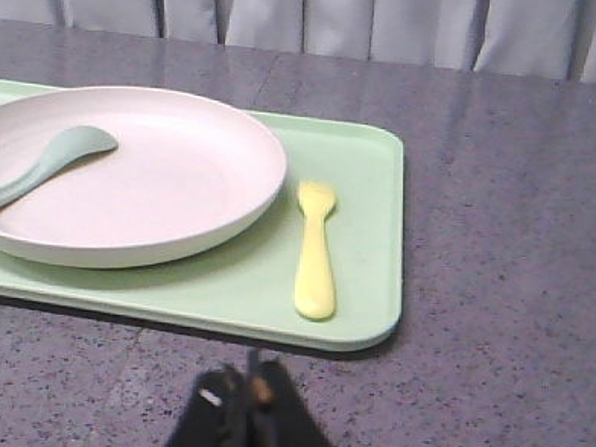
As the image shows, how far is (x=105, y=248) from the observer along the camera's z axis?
37.8 cm

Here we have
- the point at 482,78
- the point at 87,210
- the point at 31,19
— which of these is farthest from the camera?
the point at 31,19

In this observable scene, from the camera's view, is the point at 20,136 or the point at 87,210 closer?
the point at 87,210

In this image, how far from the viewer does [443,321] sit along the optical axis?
0.409 m

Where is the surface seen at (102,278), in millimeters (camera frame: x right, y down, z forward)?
(-108, 31, 408)

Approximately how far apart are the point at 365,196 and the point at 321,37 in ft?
1.018

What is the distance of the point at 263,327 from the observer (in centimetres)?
36.7

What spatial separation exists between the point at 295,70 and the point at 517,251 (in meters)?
0.331

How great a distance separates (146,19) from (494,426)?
0.584 m

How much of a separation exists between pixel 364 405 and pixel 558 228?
223mm

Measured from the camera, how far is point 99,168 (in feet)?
1.689

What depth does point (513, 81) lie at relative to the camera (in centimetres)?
74.8

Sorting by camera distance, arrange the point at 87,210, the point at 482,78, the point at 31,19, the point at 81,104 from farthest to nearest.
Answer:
the point at 31,19 > the point at 482,78 > the point at 81,104 > the point at 87,210

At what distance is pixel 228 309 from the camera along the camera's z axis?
396 millimetres

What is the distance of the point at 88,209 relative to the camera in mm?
467

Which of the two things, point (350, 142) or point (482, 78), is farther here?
point (482, 78)

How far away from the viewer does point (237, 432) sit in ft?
0.300

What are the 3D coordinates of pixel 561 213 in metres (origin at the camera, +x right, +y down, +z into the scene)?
(0.176, -0.007, 0.525)

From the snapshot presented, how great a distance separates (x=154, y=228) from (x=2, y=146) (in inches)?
5.52

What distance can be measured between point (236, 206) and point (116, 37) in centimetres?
37.3

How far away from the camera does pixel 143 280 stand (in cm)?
41.0

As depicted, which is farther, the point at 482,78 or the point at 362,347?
the point at 482,78

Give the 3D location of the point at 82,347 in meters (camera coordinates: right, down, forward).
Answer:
(-0.106, 0.061, 0.363)
